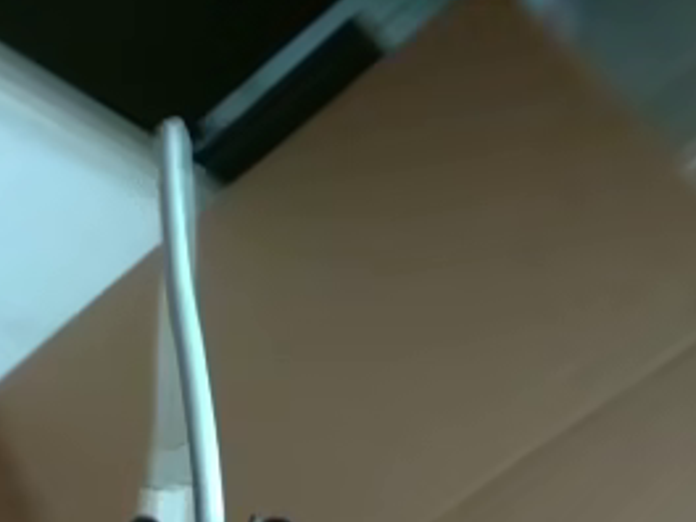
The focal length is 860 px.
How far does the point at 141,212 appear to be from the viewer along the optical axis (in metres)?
0.895

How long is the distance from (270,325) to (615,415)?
34.8cm

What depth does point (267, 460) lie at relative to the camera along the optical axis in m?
0.898

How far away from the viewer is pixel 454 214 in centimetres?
89.6

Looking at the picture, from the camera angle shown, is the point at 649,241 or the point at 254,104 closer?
the point at 649,241

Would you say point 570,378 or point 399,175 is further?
point 399,175

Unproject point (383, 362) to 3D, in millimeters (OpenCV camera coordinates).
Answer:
(33, 103, 888)

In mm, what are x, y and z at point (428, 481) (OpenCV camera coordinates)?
(75, 215, 858)

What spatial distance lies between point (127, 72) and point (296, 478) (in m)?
0.473

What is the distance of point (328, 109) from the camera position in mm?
958

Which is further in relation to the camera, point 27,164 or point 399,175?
point 399,175

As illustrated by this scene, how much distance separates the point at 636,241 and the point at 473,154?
0.575ft

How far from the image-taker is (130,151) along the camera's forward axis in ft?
2.718

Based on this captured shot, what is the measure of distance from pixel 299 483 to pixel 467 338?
0.226 m

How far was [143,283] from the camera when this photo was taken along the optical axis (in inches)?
38.56

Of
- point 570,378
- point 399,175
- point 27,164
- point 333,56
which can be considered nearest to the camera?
point 27,164

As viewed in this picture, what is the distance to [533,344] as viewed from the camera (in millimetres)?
858

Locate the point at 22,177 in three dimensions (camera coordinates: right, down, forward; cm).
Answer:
(-28.7, -7.4, 72.1)

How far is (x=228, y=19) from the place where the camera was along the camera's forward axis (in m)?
0.950

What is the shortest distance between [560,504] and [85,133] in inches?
21.75

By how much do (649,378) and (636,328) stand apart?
0.153 ft

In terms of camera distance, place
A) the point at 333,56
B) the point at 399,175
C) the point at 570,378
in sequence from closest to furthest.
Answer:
the point at 570,378
the point at 399,175
the point at 333,56

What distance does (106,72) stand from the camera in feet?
2.983
